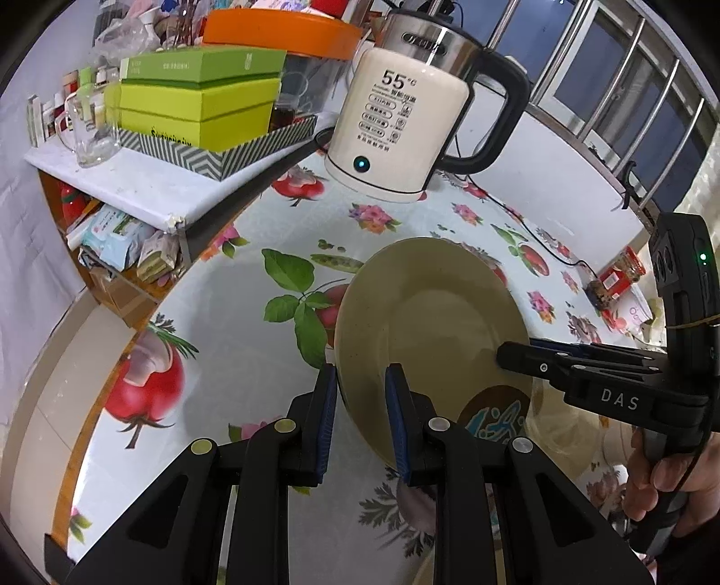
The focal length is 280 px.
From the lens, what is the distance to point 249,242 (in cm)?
22.0

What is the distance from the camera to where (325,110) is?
509 mm

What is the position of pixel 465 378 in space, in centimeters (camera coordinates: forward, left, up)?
(14.8, -6.2, -4.4)

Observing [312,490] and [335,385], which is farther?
[312,490]

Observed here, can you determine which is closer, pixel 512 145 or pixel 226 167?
pixel 226 167

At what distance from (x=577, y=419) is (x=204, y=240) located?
472 mm

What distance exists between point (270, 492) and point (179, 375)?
130 millimetres

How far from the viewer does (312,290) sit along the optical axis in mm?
212

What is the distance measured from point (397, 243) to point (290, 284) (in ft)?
0.31

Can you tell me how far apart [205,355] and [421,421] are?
5.51 inches

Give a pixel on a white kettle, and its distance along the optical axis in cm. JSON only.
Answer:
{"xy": [405, 126], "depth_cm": 25.0}

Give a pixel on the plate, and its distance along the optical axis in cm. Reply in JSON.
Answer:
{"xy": [432, 315], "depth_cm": 15.8}

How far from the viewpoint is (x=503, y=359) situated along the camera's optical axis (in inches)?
6.16

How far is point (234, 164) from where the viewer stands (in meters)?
0.27

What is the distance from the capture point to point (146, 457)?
106mm

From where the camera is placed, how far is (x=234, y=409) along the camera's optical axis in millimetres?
144

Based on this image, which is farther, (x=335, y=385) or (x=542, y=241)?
(x=542, y=241)

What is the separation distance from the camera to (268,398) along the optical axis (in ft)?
0.51

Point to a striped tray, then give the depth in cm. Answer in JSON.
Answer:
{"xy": [216, 155], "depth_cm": 23.7}

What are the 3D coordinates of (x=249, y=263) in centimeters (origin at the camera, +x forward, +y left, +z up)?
(20.8, 8.7, 3.1)

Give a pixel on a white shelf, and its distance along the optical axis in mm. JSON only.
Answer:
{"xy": [149, 180], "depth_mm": 235}
